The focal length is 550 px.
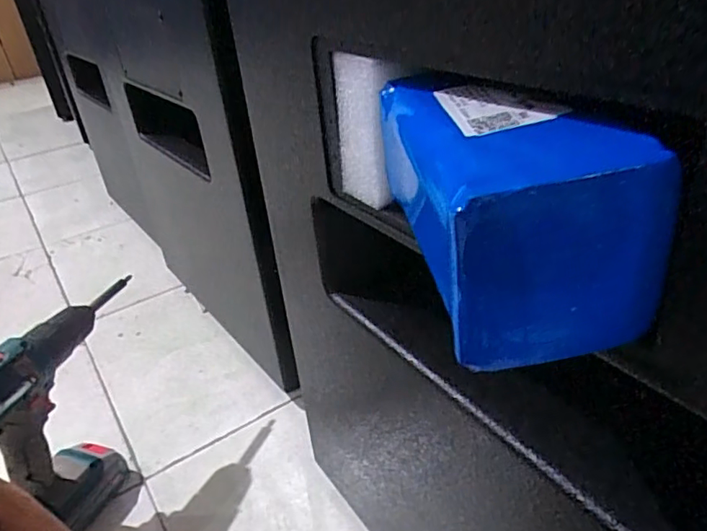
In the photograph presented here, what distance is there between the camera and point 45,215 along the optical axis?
53.31 inches

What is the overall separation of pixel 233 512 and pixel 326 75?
0.486 meters

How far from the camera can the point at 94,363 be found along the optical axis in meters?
0.827

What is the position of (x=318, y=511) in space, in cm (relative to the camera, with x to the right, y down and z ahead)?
(-3.7, 26.4, 59.1)

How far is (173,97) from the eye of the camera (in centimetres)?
62.0

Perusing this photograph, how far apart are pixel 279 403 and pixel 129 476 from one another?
0.195m

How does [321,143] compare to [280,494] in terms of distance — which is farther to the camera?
[280,494]

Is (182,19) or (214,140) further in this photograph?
(214,140)

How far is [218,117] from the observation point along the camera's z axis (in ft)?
1.787

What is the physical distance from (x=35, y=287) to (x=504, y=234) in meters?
1.068

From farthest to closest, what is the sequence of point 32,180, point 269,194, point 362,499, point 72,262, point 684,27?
1. point 32,180
2. point 72,262
3. point 362,499
4. point 269,194
5. point 684,27

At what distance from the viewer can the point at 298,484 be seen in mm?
621

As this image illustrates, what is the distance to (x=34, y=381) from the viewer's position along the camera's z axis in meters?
0.526

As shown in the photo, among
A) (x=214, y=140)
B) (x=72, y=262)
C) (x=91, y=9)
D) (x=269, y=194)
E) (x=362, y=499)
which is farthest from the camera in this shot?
(x=72, y=262)

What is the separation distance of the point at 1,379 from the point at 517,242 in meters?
0.513

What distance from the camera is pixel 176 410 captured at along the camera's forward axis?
0.735 m

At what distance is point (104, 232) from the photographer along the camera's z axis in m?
1.175

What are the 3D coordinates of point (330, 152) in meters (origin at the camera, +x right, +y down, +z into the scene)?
(-0.014, -0.069, 0.336)

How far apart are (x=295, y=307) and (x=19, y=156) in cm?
156.0

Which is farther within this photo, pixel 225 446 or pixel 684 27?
pixel 225 446

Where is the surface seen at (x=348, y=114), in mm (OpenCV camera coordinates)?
(-3, -83, 302)

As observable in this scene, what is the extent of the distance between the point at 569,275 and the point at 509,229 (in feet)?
0.096

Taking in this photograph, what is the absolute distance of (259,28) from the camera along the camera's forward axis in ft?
1.228
